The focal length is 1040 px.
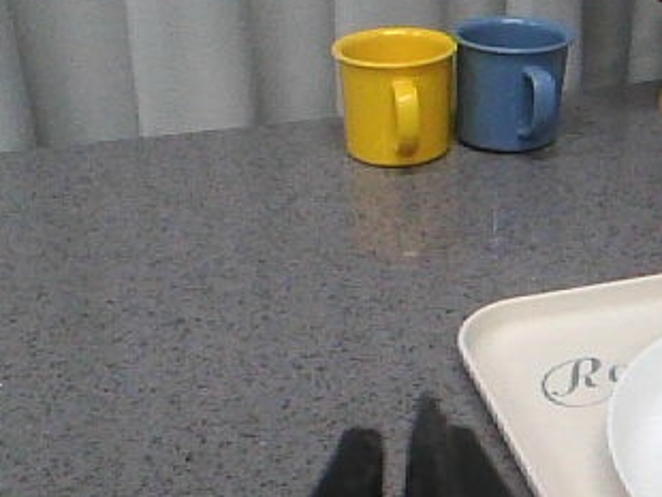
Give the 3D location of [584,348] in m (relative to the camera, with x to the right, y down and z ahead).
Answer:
(0.109, 0.043, 0.445)

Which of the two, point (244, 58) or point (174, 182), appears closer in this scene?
point (174, 182)

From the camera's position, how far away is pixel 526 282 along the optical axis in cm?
50.8

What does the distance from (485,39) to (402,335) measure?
0.930ft

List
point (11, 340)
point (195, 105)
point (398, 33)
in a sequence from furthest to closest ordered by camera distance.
point (195, 105) → point (398, 33) → point (11, 340)

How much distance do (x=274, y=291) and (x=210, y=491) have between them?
14.8 centimetres

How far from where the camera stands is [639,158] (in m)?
0.637

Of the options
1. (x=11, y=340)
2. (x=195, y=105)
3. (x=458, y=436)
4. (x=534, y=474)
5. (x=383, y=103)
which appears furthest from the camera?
(x=195, y=105)

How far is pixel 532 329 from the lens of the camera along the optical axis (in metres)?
0.462

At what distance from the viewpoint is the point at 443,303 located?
0.494m

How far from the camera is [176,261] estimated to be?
55.2cm

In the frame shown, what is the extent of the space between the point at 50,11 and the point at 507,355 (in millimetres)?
401

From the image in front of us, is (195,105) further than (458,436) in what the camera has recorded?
Yes

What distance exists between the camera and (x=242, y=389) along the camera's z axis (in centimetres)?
44.2

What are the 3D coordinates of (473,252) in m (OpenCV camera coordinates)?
(0.074, 0.002, 0.539)

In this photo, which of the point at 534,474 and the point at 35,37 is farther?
the point at 35,37

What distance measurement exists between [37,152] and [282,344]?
1.004ft

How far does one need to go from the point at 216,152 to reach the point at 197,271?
0.169 meters

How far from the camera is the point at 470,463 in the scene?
0.108m

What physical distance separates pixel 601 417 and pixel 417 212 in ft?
0.696

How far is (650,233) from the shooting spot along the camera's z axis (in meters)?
0.545

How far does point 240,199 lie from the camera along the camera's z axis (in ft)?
2.026

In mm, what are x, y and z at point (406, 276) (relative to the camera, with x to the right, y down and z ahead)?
(38, 14, 520)
